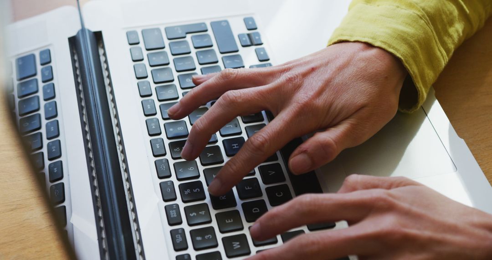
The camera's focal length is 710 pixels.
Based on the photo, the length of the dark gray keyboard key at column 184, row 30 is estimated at 3 cm.
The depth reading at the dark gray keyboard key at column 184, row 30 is 57 cm.
